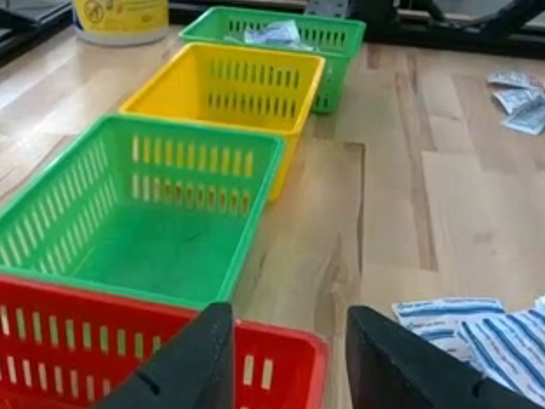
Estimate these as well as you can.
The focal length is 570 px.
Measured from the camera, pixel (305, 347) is 207 millimeters away.
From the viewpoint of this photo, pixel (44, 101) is 521 millimeters away.
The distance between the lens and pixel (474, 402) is 69 millimeters.
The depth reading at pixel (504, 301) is 330 millimeters.
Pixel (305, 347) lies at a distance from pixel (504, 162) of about 329 millimeters.
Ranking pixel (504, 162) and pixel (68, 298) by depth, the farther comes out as pixel (504, 162).
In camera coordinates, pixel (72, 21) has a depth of 726 millimeters.
